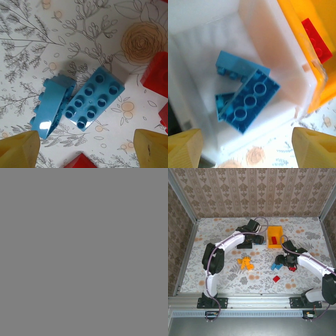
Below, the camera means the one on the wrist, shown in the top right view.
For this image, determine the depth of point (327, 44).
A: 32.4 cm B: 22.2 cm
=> B
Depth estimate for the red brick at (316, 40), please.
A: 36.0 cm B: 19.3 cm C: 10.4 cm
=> B
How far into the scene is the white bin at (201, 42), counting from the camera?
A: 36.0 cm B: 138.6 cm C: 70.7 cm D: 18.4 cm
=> D
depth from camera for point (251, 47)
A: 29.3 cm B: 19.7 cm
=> B
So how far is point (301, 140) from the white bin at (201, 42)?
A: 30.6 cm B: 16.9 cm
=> B
